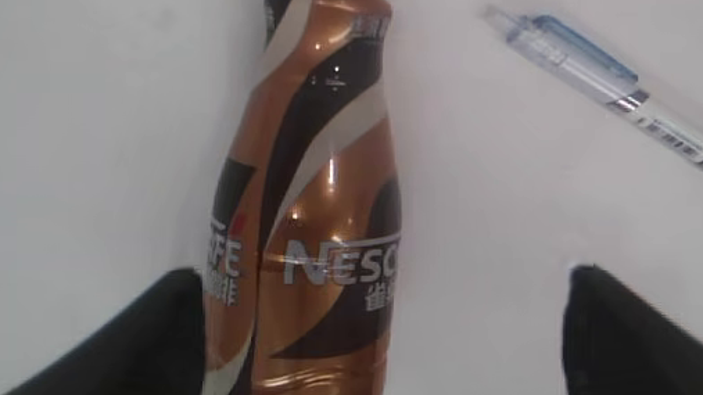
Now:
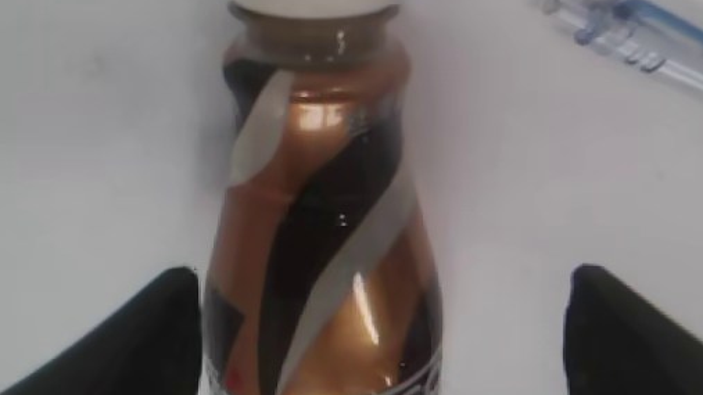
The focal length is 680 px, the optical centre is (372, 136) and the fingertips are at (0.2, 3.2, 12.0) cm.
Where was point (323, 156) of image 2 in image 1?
[330, 48]
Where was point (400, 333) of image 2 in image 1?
[368, 200]
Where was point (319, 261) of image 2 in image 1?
[316, 125]
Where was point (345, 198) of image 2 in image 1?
[340, 84]
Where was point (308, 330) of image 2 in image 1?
[302, 177]
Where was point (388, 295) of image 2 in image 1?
[362, 166]
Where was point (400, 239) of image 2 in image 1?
[373, 129]
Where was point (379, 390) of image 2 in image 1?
[350, 238]
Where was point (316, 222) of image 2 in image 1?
[318, 96]
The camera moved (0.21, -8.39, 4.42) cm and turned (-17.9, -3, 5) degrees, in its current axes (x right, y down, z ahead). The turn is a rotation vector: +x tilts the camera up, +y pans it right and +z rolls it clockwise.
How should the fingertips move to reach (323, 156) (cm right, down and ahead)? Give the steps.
In image 1: (330, 48)
Lens distortion: small
With the camera's turn undone = (330, 48) rotated by (17.9, 3, -5) degrees = (345, -181)
Shift in y = -181 − 156 = -337 px
Pixels from centre = -181 − 136 = -317 px
Depth = (focal length × move down − pixels from centre × move ahead) ÷ shift = (680 × (-8.39) − (-317) × 4.42) ÷ (-337) = (-5705.2 − (-1401.14)) ÷ (-337) = -4304.06 ÷ (-337) = 12.8 cm
Right of the camera = (x − centre x) × depth ÷ focal length = (323 − 372) × 12.8 ÷ 680 = -0.9 cm
Down from the camera = (y − centre y) × depth ÷ focal length = (156 − 136) × 12.8 ÷ 680 = 0.4 cm
Offset = (right, down, depth) − fingertips = (-0.9, 0.4, 12.8) − (0.2, 3.2, 12.0) = (-1.1, -2.8, 0.8) cm
Would the fingertips close on that exact spot? no
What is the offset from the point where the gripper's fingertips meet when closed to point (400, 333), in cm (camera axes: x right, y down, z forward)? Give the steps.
In image 1: (368, 200)
Lens distortion: small
With the camera's turn undone = (368, 200) rotated by (17.9, 3, -5) degrees = (400, -16)
Shift in y = -16 − 333 = -349 px
Pixels from centre = -16 − 136 = -152 px
Depth = (focal length × move down − pixels from centre × move ahead) ÷ shift = (680 × (-8.39) − (-152) × 4.42) ÷ (-349) = (-5705.2 − (-671.84)) ÷ (-349) = -5033.36 ÷ (-349) = 14.4 cm
Right of the camera = (x − centre x) × depth ÷ focal length = (400 − 372) × 14.4 ÷ 680 = 0.6 cm
Down from the camera = (y − centre y) × depth ÷ focal length = (333 − 136) × 14.4 ÷ 680 = 4.2 cm
Offset = (right, down, depth) − fingertips = (0.6, 4.2, 14.4) − (0.2, 3.2, 12.0) = (0.4, 1.0, 2.4) cm
Would the fingertips close on that exact spot? no
